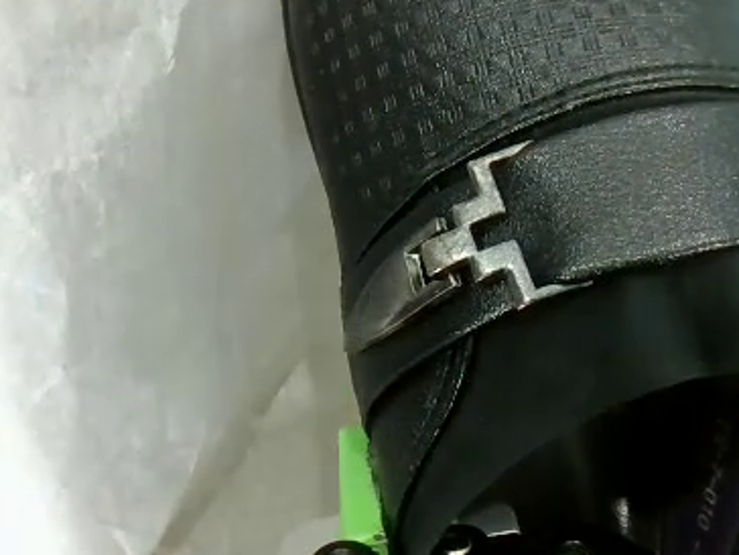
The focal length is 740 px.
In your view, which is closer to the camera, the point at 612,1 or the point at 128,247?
the point at 612,1

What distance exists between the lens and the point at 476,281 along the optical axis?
0.10 meters

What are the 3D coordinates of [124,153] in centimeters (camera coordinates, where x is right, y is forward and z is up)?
(-4.6, 13.3, 2.4)

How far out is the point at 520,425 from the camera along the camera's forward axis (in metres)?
0.10

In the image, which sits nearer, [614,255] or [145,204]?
[614,255]

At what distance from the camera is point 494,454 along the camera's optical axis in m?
0.10

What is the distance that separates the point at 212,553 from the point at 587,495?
98mm

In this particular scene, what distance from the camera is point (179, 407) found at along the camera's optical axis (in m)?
0.16

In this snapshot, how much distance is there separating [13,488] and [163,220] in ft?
0.21

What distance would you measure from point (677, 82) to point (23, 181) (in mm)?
106

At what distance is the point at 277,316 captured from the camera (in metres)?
0.17

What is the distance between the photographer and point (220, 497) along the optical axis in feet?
0.58

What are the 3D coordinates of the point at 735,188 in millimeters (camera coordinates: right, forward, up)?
(51, 94, 12)

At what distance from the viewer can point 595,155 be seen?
0.324 ft

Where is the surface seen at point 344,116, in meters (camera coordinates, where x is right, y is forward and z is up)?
(-0.004, 0.128, 0.028)

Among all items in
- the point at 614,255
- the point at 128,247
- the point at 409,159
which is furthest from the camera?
the point at 128,247

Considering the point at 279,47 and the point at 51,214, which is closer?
the point at 51,214

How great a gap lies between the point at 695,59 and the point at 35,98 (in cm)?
10.7

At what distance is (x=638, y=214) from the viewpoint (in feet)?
0.31

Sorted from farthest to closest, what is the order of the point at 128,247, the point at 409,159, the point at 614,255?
the point at 128,247
the point at 409,159
the point at 614,255

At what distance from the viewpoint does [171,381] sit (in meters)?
0.15

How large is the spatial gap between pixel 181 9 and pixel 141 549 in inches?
4.69

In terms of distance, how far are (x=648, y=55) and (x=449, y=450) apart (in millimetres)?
65
